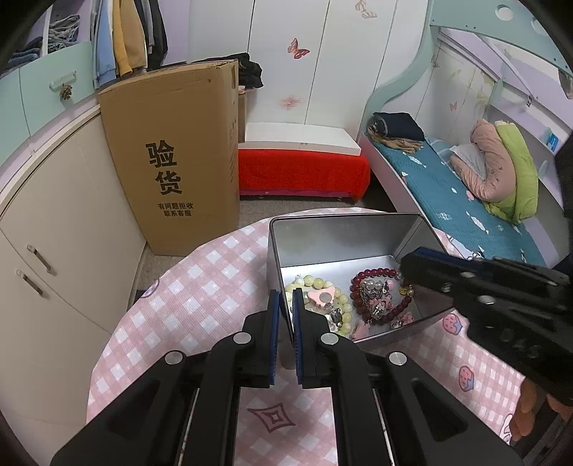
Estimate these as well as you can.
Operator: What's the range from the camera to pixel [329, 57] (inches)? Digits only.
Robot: 37.8
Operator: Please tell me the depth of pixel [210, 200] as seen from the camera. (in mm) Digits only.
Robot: 809
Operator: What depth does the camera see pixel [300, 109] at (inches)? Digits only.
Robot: 48.5
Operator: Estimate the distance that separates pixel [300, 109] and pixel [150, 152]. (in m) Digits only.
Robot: 0.987
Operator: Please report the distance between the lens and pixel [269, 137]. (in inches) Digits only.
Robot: 43.6
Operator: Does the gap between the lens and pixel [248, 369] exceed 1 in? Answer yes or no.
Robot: Yes
